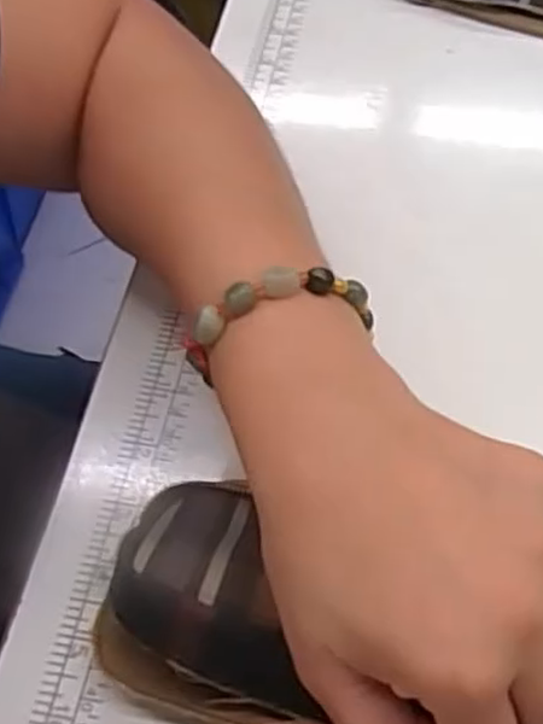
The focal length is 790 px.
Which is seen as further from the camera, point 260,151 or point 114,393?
point 114,393

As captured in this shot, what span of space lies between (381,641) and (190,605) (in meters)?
0.071

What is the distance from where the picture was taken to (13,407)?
17.34 inches

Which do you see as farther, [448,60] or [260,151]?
[448,60]

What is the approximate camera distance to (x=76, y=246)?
815mm

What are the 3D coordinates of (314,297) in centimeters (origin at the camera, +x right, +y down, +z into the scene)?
(1.5, -2.2, 26.3)

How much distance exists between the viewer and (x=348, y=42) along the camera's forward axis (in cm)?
43.8

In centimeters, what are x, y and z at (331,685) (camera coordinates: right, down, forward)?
(1.8, 9.4, 23.3)

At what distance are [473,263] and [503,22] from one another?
141mm

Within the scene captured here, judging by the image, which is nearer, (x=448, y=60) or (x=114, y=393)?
(x=114, y=393)

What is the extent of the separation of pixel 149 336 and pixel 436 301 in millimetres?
213

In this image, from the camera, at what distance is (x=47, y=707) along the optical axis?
0.287 m

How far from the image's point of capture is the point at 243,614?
0.260 m

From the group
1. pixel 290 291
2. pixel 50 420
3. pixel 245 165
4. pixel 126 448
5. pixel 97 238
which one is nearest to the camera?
pixel 290 291

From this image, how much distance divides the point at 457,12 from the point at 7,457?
1.145 feet

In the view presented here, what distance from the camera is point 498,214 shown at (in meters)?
0.463

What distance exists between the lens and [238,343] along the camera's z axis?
25.3 centimetres

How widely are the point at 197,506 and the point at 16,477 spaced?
0.155 metres

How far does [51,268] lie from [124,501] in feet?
1.809

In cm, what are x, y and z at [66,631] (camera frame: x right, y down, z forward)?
(-7.4, 9.8, 29.9)

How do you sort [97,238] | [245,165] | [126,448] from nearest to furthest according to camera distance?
[245,165] → [126,448] → [97,238]

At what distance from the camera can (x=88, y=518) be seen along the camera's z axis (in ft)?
1.036

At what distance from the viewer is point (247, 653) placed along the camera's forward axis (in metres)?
0.258
